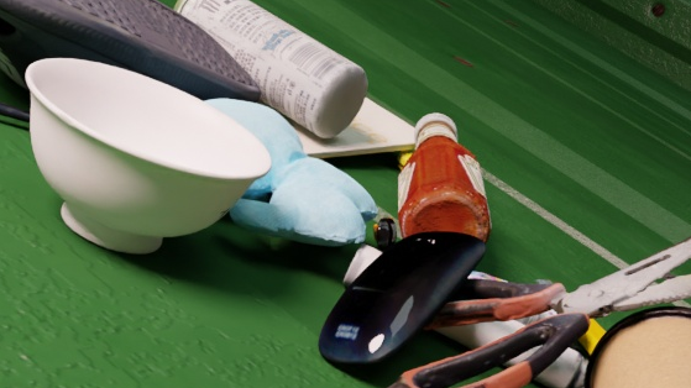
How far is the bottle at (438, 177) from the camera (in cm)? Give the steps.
Edges: (440, 113), (440, 232)
Real size ≈ 8.5 cm
Size in the image = 232 − 113 = 119 px
Focal length ≈ 1130 px
Distance = focal length × real size / size in the image = 1130 × 8.5 / 119 = 80.7 cm
